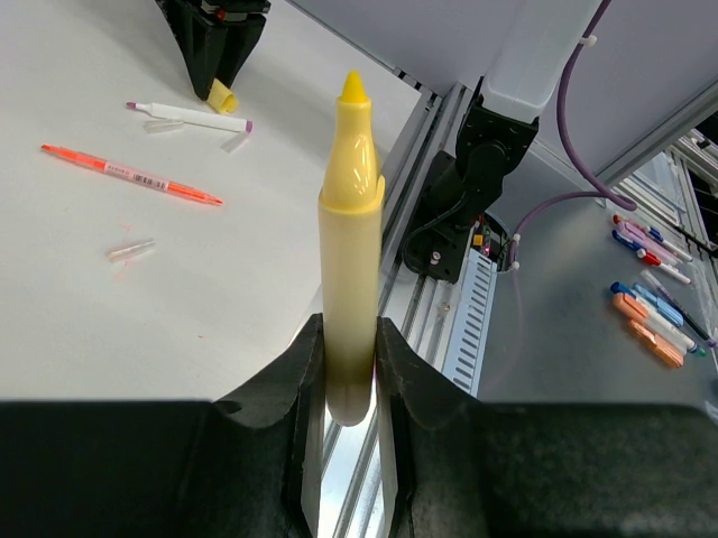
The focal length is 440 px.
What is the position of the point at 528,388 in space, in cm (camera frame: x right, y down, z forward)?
(16.6, 11.4, 43.1)

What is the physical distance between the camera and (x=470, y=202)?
0.447m

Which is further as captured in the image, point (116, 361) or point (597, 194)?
point (597, 194)

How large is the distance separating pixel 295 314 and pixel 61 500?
332 mm

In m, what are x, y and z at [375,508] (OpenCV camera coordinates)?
(0.010, 0.166, 0.307)

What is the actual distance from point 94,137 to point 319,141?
0.711 ft

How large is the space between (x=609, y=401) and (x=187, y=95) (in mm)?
547

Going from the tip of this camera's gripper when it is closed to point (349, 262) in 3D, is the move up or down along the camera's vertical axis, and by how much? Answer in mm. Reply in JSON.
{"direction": "up", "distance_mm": 22}

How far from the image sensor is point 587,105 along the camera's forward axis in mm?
669

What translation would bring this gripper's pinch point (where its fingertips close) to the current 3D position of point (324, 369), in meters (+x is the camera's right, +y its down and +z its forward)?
(-0.008, 0.007, -0.028)

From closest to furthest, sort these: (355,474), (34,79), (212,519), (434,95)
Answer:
(212,519), (355,474), (34,79), (434,95)

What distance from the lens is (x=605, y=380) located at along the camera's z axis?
0.488 meters

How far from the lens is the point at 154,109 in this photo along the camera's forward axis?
0.397 metres

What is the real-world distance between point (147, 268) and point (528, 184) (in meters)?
0.529

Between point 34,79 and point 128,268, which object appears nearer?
point 128,268

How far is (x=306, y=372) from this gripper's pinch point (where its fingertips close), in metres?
0.055

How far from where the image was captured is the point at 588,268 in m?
0.592

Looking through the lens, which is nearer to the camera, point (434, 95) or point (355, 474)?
point (355, 474)

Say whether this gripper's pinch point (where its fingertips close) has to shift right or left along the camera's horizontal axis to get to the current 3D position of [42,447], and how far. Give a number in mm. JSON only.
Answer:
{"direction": "left", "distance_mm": 22}

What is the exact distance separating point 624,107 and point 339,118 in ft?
2.385

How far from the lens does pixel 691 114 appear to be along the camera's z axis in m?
0.620

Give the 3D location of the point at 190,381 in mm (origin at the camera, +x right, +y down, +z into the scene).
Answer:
(-116, 74, 296)

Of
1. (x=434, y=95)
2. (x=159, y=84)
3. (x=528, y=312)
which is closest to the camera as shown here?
(x=159, y=84)

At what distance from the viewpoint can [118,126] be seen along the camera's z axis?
375 millimetres

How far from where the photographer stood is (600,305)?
22.04 inches

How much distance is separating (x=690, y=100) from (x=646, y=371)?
0.397 m

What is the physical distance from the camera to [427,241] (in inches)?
18.10
